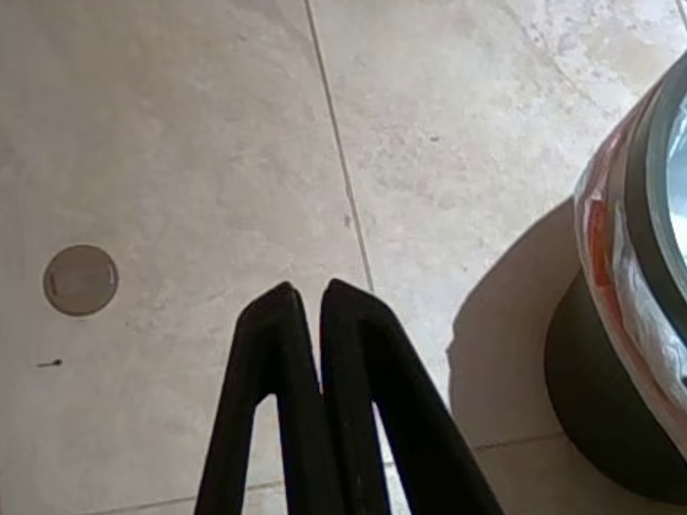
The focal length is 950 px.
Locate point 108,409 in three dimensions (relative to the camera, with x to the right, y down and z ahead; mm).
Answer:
(-175, 111, 678)

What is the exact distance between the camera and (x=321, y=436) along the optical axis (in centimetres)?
9.7

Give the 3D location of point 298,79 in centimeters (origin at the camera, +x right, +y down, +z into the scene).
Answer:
(-4.2, -14.4, 79.8)

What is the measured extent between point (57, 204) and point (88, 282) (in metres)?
0.069

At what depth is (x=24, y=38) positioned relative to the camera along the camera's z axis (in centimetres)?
78.5

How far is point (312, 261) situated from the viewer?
0.742m

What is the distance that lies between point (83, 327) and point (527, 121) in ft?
1.264

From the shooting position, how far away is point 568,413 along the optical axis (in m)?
0.687

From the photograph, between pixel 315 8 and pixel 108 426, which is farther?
pixel 315 8

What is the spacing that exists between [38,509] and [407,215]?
356 millimetres

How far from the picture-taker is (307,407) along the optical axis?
0.331 feet

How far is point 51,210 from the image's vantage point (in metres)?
0.728

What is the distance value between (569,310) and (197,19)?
15.16 inches

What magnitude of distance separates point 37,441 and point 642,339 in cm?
41.8

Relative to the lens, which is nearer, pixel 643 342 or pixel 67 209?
pixel 643 342

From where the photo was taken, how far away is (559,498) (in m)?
0.678

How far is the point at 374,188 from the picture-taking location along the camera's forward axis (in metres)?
0.765

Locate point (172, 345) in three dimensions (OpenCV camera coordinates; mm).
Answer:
(-131, 65, 703)

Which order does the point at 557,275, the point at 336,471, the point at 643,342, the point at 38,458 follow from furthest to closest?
the point at 557,275
the point at 38,458
the point at 643,342
the point at 336,471

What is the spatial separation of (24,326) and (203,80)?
0.251 meters

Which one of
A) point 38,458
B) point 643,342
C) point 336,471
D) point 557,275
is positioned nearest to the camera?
point 336,471

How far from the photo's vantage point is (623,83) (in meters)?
0.812

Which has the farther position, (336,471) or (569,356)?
(569,356)
